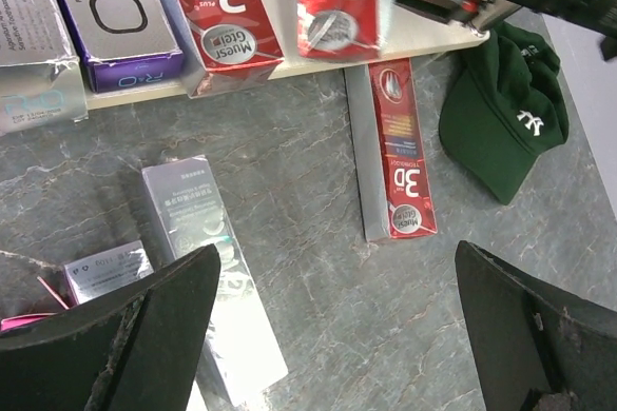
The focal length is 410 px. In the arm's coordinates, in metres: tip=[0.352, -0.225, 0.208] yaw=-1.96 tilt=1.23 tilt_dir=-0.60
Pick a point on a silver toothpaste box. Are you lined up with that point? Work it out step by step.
Silver toothpaste box: pixel (41, 87)
Going straight down, the gripper lands at: (207, 293)
Offset right in the image ≈ -0.111 m
Offset up in the image ≈ 0.088 m
Image right, in the arm's axes = (cos(yaw), sin(yaw)) = (cos(-1.96), sin(-1.96)) = (-0.379, -0.925)
Image up, in the arm's axes = (-sin(yaw), cos(yaw)) = (0.925, -0.379)
Move = offset right × image right + offset up × image up = -0.111 × (-0.379, -0.925) + 0.088 × (0.925, -0.379) = (0.123, 0.069) m
Goal = tip + move = (0.352, -0.225) + (0.123, 0.069) = (0.475, -0.156) m
Distance to move = √(0.123² + 0.069²) = 0.141 m
Lined up (within 0.02 m)? 0.141 ≥ 0.02, so no
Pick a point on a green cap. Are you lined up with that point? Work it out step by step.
Green cap: pixel (505, 114)
Going straight down, the gripper lands at: (207, 293)
Offset right in the image ≈ 0.304 m
Offset up in the image ≈ 0.209 m
Image right, in the arm's axes = (cos(yaw), sin(yaw)) = (cos(-1.96), sin(-1.96)) = (-0.379, -0.925)
Image up, in the arm's axes = (-sin(yaw), cos(yaw)) = (0.925, -0.379)
Move = offset right × image right + offset up × image up = 0.304 × (-0.379, -0.925) + 0.209 × (0.925, -0.379) = (0.078, -0.360) m
Goal = tip + move = (0.352, -0.225) + (0.078, -0.360) = (0.430, -0.585) m
Distance to move = √(0.078² + (-0.360)²) = 0.368 m
Lined up (within 0.02 m)? 0.368 ≥ 0.02, so no
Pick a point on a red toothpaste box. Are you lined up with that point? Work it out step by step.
Red toothpaste box: pixel (397, 207)
Going straight down, the gripper lands at: (207, 293)
Offset right in the image ≈ 0.152 m
Offset up in the image ≈ 0.080 m
Image right, in the arm's axes = (cos(yaw), sin(yaw)) = (cos(-1.96), sin(-1.96)) = (-0.379, -0.925)
Image up, in the arm's axes = (-sin(yaw), cos(yaw)) = (0.925, -0.379)
Move = offset right × image right + offset up × image up = 0.152 × (-0.379, -0.925) + 0.080 × (0.925, -0.379) = (0.016, -0.171) m
Goal = tip + move = (0.352, -0.225) + (0.016, -0.171) = (0.368, -0.396) m
Distance to move = √(0.016² + (-0.171)²) = 0.172 m
Lined up (within 0.02 m)? 0.172 ≥ 0.02, so no
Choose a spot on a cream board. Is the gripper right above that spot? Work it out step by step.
Cream board: pixel (416, 35)
Going straight down, the gripper lands at: (207, 293)
Offset right in the image ≈ 0.160 m
Offset up in the image ≈ 0.247 m
Image right, in the arm's axes = (cos(yaw), sin(yaw)) = (cos(-1.96), sin(-1.96)) = (-0.379, -0.925)
Image up, in the arm's axes = (-sin(yaw), cos(yaw)) = (0.925, -0.379)
Move = offset right × image right + offset up × image up = 0.160 × (-0.379, -0.925) + 0.247 × (0.925, -0.379) = (0.168, -0.242) m
Goal = tip + move = (0.352, -0.225) + (0.168, -0.242) = (0.520, -0.467) m
Distance to move = √(0.168² + (-0.242)²) = 0.295 m
Lined up (within 0.02 m)? 0.295 ≥ 0.02, so no
